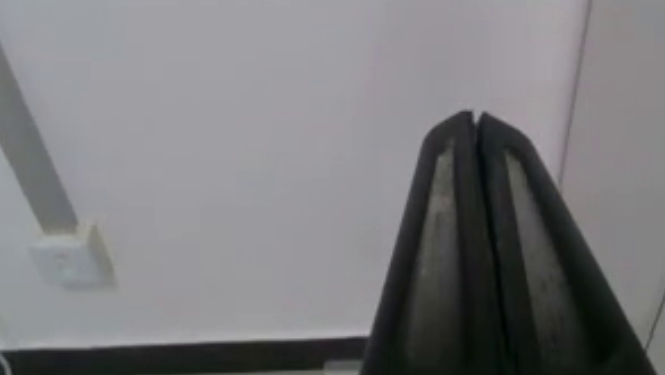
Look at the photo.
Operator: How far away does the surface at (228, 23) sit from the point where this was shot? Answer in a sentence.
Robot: The camera is separated from the surface at (228, 23) by 699 millimeters.
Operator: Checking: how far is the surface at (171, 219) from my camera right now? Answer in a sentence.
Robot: From the look of it, the surface at (171, 219) is 885 millimeters from the camera.
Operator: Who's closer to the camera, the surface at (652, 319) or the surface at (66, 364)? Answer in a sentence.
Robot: Measured from the camera, the closer of the surface at (652, 319) and the surface at (66, 364) is the surface at (652, 319).
